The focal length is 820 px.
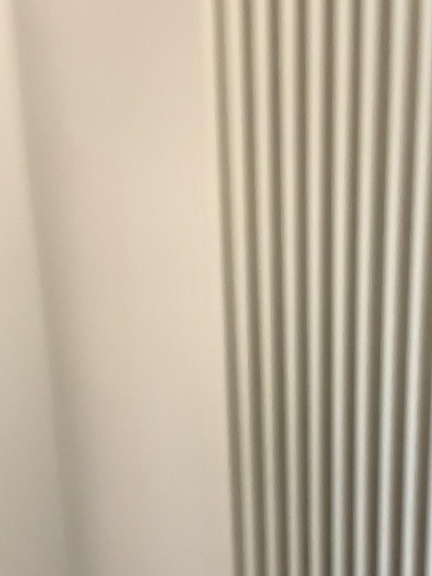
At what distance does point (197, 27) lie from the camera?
5.08 feet

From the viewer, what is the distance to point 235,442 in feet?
5.40

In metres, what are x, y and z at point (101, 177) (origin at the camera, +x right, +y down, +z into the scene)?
(-0.23, -0.22, 1.67)

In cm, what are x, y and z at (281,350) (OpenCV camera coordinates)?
(13, 12, 157)

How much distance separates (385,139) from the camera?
4.69 feet

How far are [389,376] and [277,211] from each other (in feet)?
1.24

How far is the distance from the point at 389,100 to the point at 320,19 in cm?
18

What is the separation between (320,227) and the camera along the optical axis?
4.88ft

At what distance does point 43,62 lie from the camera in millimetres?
1642

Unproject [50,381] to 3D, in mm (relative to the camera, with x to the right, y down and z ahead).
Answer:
(-350, 198, 1743)

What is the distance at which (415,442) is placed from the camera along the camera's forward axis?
1.55 metres

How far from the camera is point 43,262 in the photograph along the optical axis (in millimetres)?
1718

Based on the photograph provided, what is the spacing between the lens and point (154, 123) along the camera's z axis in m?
1.61

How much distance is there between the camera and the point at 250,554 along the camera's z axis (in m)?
1.70

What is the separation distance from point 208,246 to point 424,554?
0.75m
